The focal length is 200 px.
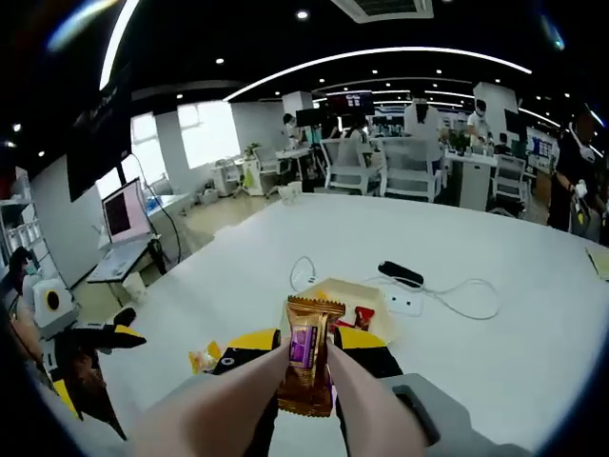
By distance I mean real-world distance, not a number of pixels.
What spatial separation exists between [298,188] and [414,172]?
3.574 feet

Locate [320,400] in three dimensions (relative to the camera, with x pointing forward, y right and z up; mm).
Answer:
(89, 7, -97)

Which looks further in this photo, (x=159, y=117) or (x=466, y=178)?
(x=159, y=117)

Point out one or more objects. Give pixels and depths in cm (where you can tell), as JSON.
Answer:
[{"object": "red snack", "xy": [363, 317], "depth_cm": 33.5}, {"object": "white adaptor", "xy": [407, 304], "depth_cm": 35.6}, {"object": "tray", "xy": [326, 286], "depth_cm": 41.6}, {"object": "cable", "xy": [467, 309]}, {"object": "loose yellow snack", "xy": [201, 360], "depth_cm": 28.1}]

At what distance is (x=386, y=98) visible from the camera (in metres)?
5.08

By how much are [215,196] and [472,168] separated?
492.8 cm

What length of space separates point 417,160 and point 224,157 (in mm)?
4925

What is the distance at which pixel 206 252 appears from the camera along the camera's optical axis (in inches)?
26.46

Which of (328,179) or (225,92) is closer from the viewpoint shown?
(328,179)

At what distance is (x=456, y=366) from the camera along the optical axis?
209mm

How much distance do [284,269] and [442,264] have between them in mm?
420

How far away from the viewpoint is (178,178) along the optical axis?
12.973ft

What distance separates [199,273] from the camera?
562 mm

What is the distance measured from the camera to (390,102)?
5.09m

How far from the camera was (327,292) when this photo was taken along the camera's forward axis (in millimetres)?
412

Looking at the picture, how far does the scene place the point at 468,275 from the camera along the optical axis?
14.62 inches

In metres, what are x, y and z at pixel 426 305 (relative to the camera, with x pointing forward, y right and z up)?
(0.341, 0.242, -0.142)

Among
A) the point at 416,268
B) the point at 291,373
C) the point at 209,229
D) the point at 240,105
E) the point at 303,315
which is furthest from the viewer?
the point at 240,105
